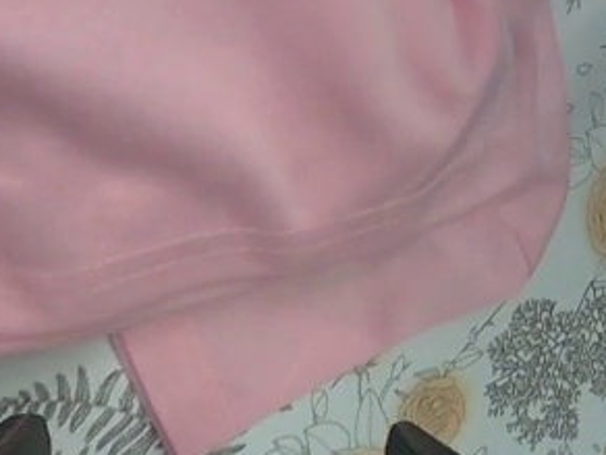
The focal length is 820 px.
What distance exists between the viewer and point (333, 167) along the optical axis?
19.7 centimetres

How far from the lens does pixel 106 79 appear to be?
15.8 cm

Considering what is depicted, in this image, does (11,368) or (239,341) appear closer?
(11,368)

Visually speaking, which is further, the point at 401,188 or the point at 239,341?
the point at 239,341

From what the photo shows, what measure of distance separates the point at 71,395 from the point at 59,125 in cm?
8.5

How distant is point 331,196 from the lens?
7.86 inches

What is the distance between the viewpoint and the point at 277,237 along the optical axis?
0.198 m

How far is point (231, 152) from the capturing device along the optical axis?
179 millimetres

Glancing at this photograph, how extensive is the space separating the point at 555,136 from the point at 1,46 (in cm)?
17.8

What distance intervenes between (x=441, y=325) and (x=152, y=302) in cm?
10.9

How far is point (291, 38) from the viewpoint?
0.181 meters

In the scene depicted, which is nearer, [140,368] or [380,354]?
[140,368]

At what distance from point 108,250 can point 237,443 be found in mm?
87

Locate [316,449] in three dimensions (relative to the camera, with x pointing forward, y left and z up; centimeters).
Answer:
(25.1, -0.4, -7.0)

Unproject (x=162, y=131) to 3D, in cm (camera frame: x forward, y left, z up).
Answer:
(16.9, 2.9, 1.9)

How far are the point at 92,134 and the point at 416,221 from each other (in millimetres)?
96

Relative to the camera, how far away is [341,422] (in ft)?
0.837

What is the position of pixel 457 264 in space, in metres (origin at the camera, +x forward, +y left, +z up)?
(0.253, -0.046, -0.012)

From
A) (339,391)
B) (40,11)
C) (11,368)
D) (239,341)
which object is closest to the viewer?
(40,11)

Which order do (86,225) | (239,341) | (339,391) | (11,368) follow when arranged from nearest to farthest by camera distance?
(86,225) < (11,368) < (239,341) < (339,391)

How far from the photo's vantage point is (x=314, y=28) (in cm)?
18.2

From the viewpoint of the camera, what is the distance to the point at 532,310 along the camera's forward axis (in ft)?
0.953
